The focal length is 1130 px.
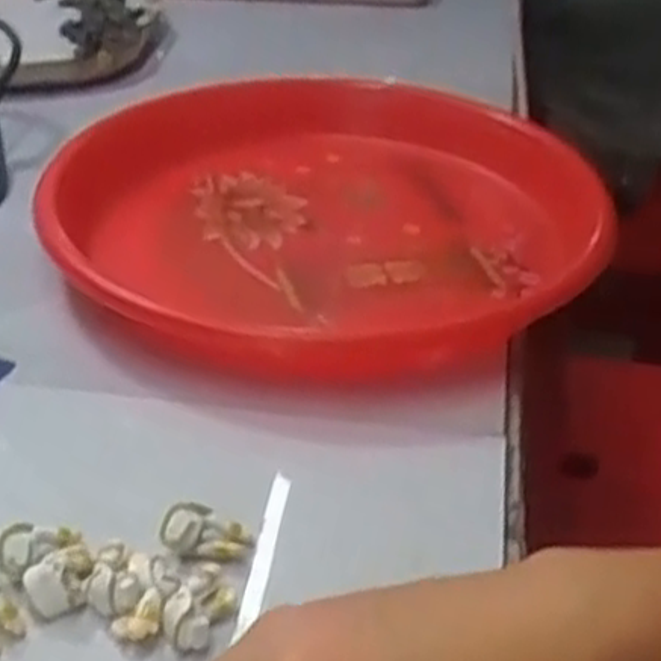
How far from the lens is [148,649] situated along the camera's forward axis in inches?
14.81

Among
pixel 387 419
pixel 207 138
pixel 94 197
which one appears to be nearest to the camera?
pixel 387 419

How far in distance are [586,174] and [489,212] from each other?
3.57 inches

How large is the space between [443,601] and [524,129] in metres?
0.444

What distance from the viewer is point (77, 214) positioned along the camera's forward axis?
55.4 centimetres

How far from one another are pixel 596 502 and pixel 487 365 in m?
0.449

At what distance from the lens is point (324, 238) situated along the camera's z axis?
2.029ft

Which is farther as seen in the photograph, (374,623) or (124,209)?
(124,209)

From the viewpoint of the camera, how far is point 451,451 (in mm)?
481

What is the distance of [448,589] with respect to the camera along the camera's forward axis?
0.291 meters

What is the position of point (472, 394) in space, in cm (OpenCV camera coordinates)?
(6.3, 2.8, 49.6)

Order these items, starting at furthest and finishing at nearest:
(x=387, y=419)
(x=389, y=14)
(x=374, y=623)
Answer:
1. (x=389, y=14)
2. (x=387, y=419)
3. (x=374, y=623)

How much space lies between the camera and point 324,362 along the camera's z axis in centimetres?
50.1

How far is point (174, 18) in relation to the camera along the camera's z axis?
1053mm

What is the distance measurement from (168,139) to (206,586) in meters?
0.327

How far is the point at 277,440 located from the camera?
0.482 meters

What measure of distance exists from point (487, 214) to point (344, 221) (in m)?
0.098

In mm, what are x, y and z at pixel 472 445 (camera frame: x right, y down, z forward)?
(61, 49, 481)

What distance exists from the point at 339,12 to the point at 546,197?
379 millimetres

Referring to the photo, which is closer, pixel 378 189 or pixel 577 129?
pixel 378 189

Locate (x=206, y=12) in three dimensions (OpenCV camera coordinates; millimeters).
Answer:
(-110, -281, 1016)

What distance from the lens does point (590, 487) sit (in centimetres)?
89.5
